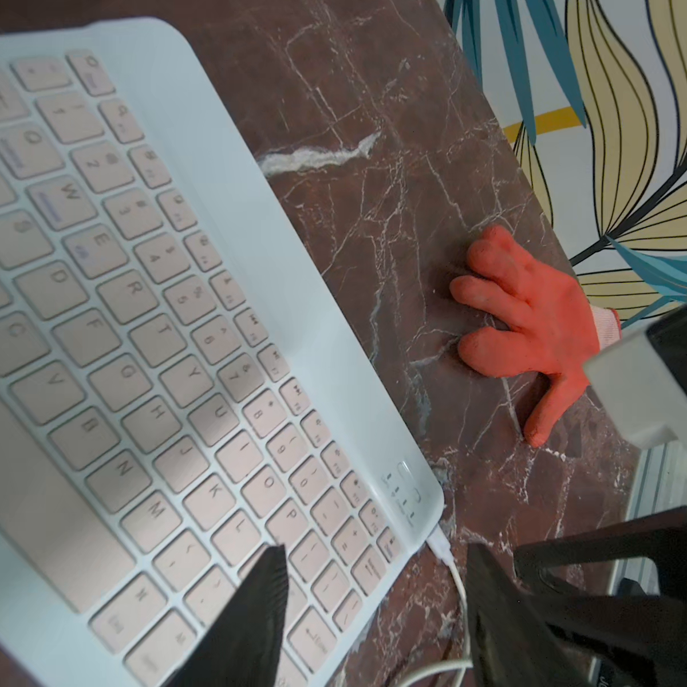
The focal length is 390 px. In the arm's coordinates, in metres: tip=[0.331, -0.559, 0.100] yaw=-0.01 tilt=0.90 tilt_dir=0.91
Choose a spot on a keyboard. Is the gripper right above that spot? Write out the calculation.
Keyboard: at (110, 409)
Spot straight below the gripper: (261, 509)
Gap right in the picture ≈ -0.054 m
Gap up in the picture ≈ 0.035 m
Picture right, in the arm's axes = (cos(yaw), sin(yaw)) = (cos(-0.01), sin(-0.01)) = (1.000, -0.010)
Picture up, in the arm's axes = (-sin(yaw), cos(yaw)) = (0.010, 1.000)
Move = gap right * picture right + gap up * picture up = -0.054 * (1.000, -0.010) + 0.035 * (0.010, 1.000) = (-0.054, 0.036) m
Target = tip + move = (0.331, -0.559) + (-0.054, 0.036) = (0.277, -0.523) m
Length of the move = sqrt((-0.054)^2 + 0.036^2) = 0.065 m
Lined up (within 0.02 m)? 0.065 >= 0.02, so no
